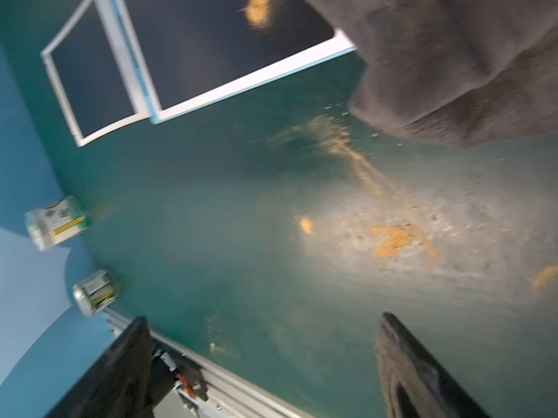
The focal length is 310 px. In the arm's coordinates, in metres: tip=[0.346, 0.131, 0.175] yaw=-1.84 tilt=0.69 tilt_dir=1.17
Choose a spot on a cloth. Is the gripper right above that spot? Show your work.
Cloth: pixel (489, 2)
Spot straight below the gripper: (411, 172)
Error right in the image ≈ 0.024 m
Error up in the image ≈ 0.095 m
Image right, in the arm's axes = (cos(yaw), sin(yaw)) = (cos(-1.84), sin(-1.84)) = (-0.266, -0.964)
Image up, in the arm's axes = (-sin(yaw), cos(yaw)) = (0.964, -0.266)
Move = error right × image right + error up × image up = 0.024 × (-0.266, -0.964) + 0.095 × (0.964, -0.266) = (0.085, -0.048) m
Goal = tip + move = (0.346, 0.131) + (0.085, -0.048) = (0.431, 0.083) m
Distance to move = √(0.085² + (-0.048)²) = 0.098 m
Lined up (within 0.02 m)? 0.098 ≥ 0.02, so no
